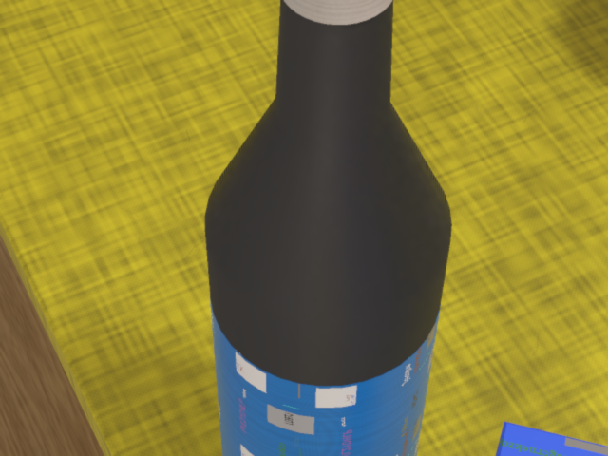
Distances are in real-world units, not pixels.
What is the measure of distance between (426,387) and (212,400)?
0.145 meters

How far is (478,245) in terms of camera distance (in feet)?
2.131

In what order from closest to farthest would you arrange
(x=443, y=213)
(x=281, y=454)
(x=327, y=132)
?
(x=327, y=132)
(x=443, y=213)
(x=281, y=454)

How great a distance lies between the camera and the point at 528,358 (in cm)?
61.2

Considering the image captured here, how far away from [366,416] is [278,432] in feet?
0.102

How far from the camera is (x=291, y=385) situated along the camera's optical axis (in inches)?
17.04

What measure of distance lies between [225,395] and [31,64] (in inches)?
11.96

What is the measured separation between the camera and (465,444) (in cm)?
58.7

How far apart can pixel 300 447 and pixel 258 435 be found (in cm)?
1.6

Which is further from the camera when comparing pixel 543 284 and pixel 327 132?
pixel 543 284

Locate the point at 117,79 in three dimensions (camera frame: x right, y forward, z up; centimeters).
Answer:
(-9.6, 71.1, 7.7)

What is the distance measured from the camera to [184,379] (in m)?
0.604

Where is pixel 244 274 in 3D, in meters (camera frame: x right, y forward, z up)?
(-0.017, 0.404, -0.013)

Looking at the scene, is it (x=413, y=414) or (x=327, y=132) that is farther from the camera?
(x=413, y=414)

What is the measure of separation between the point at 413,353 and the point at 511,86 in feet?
0.998

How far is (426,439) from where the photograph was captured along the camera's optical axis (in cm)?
58.8

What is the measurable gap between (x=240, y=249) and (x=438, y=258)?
0.195ft

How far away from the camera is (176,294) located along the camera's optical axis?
0.631m

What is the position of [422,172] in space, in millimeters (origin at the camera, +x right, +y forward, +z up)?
(34, 403, 16)

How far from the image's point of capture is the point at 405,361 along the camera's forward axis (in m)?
0.436

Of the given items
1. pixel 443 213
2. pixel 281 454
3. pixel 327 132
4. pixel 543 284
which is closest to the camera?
pixel 327 132

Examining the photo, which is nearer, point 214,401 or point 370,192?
point 370,192

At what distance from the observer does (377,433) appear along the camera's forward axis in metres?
0.464
